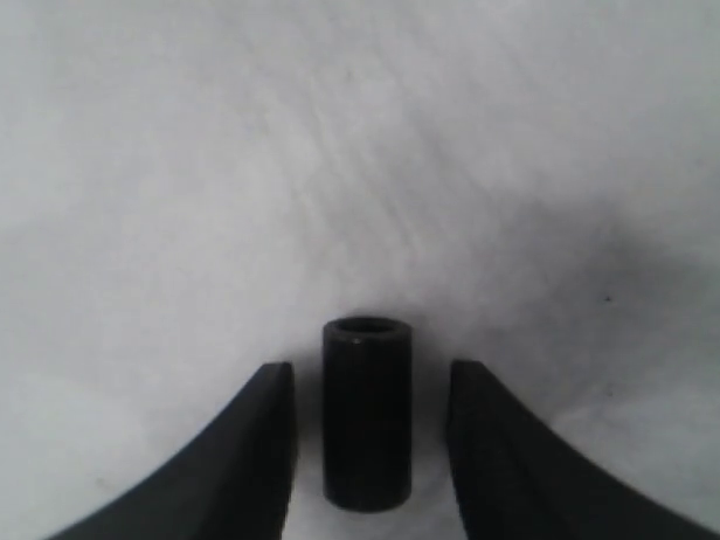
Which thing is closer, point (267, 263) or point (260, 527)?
point (260, 527)

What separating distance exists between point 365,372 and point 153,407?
52 mm

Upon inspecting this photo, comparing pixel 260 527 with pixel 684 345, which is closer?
pixel 260 527

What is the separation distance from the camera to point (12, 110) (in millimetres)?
122

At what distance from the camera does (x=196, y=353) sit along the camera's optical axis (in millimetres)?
128

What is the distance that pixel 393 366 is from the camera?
0.11m

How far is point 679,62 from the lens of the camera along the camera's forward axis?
0.373 feet

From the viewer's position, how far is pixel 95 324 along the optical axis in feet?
0.42

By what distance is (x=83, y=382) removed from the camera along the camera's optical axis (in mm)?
130

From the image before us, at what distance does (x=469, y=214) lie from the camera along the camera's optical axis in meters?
0.12

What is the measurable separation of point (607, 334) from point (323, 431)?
0.06 meters

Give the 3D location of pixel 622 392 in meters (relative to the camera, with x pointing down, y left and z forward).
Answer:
(0.026, -0.055, 0.124)

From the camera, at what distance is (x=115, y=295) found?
12.7cm

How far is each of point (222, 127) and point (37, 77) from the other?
40mm

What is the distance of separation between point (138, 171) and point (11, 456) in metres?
0.07

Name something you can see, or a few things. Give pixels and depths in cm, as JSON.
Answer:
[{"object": "sleeve", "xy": [367, 430], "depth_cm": 11.1}]

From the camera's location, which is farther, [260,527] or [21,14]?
[21,14]

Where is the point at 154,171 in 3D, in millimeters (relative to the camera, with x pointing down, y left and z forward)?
(-21, 43, 122)
